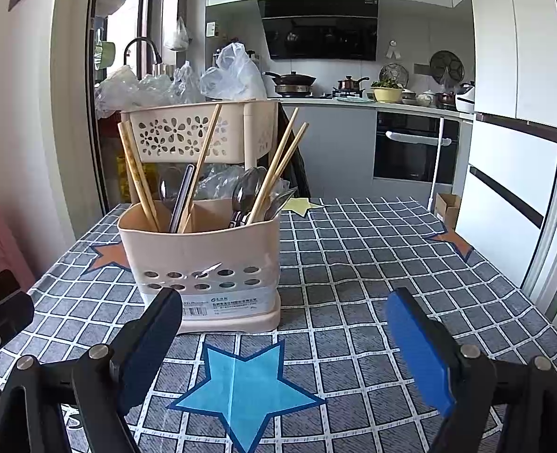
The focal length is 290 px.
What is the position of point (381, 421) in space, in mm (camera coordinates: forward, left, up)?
(190, -84, -163)

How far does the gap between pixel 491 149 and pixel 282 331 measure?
1.24 m

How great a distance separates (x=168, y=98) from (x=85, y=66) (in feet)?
0.94

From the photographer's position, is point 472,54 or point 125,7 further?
point 472,54

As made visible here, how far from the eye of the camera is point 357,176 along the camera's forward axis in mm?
1876

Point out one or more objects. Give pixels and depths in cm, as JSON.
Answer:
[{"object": "white fridge", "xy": [521, 128], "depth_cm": 72.5}, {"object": "beige flower-cut basket cart", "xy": [196, 133], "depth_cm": 63.8}, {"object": "beige utensil caddy", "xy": [206, 265], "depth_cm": 25.3}, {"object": "checked tablecloth", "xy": [361, 270], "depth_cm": 40.2}]

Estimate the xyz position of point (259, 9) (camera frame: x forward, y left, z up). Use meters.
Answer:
(1.753, 0.149, 1.651)

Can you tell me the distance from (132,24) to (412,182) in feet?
7.74

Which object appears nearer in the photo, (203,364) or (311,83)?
(203,364)

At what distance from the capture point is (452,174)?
169.6cm

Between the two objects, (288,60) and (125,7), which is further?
(288,60)

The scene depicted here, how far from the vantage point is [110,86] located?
0.53m

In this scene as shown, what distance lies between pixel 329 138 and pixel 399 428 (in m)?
1.81

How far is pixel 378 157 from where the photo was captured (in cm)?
179.7

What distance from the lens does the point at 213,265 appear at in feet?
0.84

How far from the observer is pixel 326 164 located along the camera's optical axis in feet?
6.20

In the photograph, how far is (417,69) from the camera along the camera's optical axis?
1.90 metres

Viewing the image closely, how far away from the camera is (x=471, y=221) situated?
118.9 centimetres
